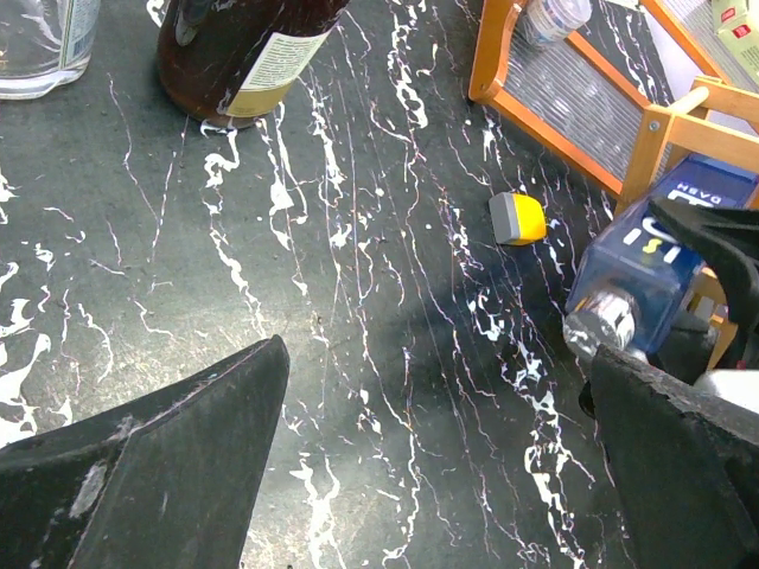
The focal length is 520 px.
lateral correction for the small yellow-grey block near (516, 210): right
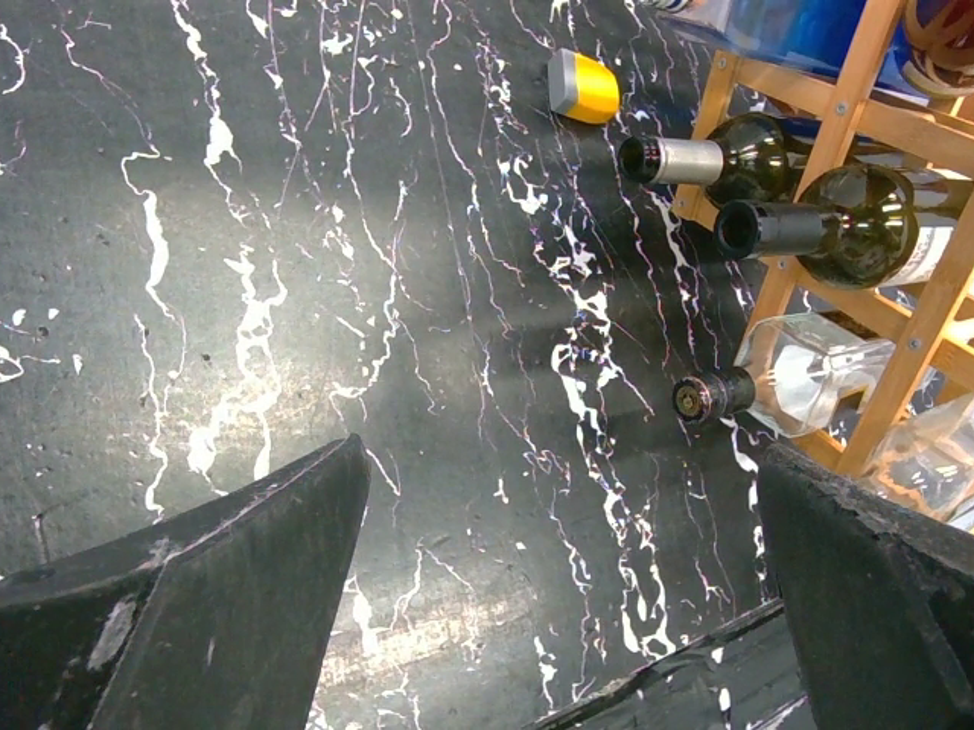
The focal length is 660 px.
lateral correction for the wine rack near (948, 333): right
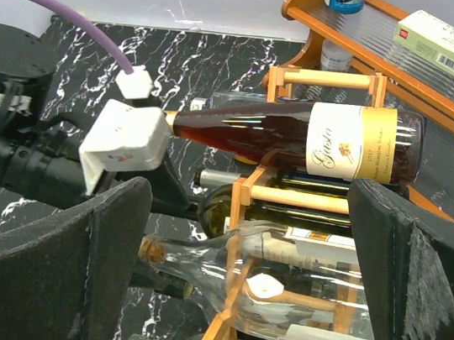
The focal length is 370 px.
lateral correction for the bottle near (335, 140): right
